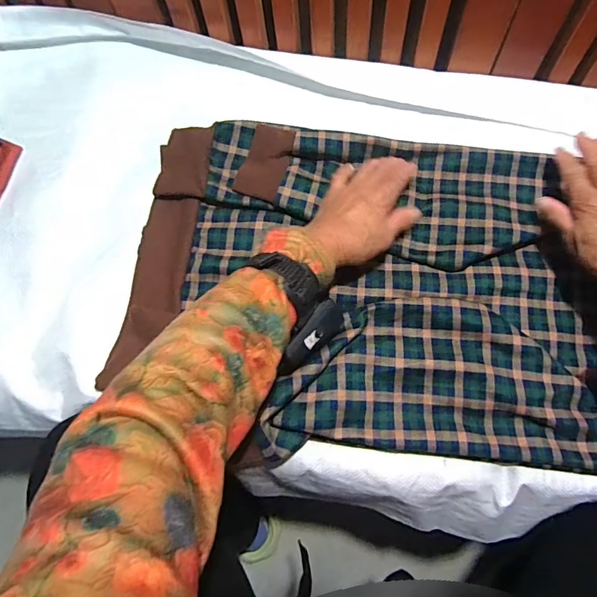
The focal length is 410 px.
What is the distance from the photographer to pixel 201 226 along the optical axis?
1.526ft

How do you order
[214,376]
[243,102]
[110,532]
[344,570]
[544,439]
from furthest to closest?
[344,570] > [243,102] > [544,439] > [214,376] > [110,532]

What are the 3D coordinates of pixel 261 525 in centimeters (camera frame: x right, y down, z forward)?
(-5.3, 36.6, 70.8)

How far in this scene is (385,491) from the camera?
1.306 feet

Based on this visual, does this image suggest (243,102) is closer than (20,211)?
No

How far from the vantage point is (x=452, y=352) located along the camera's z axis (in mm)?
403

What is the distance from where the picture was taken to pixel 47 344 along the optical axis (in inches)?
17.61

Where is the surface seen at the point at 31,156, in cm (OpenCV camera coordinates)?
(-31.0, -17.1, 51.0)

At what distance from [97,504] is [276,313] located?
0.157 m

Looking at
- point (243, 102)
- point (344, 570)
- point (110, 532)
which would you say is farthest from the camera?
point (344, 570)

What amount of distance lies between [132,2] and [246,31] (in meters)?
0.143

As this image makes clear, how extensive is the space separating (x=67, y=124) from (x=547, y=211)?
566 millimetres

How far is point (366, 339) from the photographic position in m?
0.417

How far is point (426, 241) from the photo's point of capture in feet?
1.450

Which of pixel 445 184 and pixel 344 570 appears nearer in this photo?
pixel 445 184

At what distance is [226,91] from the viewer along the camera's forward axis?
1.875 ft

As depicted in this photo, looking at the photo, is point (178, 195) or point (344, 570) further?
point (344, 570)

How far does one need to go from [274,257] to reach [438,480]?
0.857 feet

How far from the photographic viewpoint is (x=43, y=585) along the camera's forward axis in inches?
7.43

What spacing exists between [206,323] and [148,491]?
0.358ft

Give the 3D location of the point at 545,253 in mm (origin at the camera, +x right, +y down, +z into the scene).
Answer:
(285, -53, 433)

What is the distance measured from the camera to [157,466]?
24.0 cm

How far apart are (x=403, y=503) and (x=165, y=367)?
0.276m
